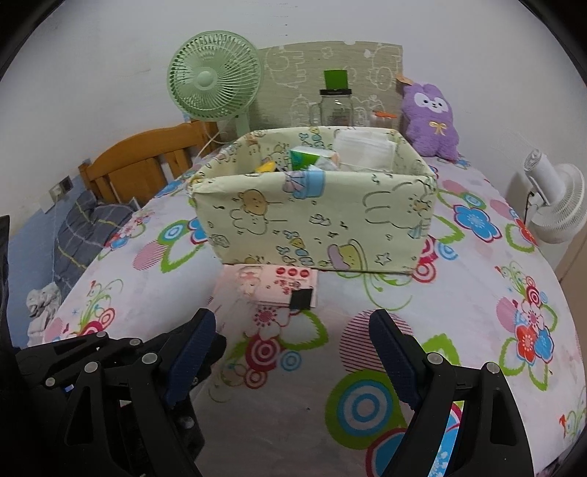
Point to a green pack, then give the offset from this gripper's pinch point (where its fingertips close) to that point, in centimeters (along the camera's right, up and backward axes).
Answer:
(306, 156), offset (1.5, 14.1, -10.3)

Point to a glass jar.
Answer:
(336, 106)

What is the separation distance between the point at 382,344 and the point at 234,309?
0.132 meters

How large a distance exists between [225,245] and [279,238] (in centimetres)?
5.3

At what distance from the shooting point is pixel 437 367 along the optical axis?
6.2cm

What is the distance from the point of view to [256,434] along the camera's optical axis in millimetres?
111

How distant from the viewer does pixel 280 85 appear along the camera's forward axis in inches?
19.87

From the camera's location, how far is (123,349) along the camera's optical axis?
9.3cm

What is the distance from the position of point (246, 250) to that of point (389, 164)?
174 mm

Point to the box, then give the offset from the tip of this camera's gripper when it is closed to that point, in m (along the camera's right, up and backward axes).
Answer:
[315, 228], offset (0.017, 0.054, -0.043)

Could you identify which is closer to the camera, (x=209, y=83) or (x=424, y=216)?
(x=424, y=216)

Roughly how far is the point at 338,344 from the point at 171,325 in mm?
150

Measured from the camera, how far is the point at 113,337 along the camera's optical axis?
17.1cm

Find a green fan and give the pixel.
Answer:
[215,83]

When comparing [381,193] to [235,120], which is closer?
[381,193]

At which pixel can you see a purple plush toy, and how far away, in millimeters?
[429,117], 372 millimeters

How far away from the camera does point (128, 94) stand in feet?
1.743

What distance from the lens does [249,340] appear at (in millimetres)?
166

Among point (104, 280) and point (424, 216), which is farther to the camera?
point (104, 280)

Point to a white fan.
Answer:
(553, 209)

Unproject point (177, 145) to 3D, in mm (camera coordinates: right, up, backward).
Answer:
(-396, 366, -647)

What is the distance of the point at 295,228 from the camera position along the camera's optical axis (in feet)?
0.579

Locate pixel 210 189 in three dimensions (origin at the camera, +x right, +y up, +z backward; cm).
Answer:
(-6.1, 4.7, -15.8)
